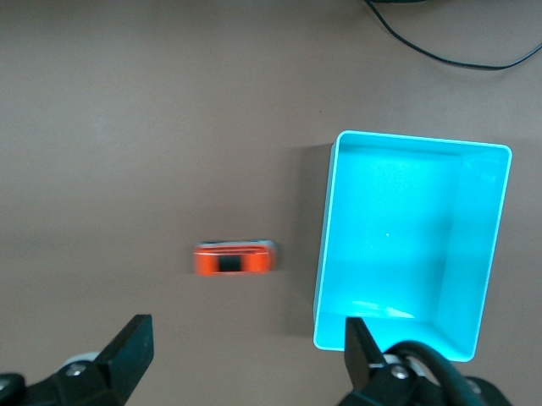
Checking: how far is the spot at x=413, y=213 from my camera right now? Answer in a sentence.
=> I'd estimate 55.2 cm.
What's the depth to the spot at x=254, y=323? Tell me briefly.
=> 58.3 cm from the camera.
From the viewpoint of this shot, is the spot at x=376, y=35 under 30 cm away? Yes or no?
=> No.
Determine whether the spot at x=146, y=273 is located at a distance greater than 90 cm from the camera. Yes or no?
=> No.
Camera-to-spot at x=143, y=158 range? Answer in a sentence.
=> Its depth is about 54.5 cm.
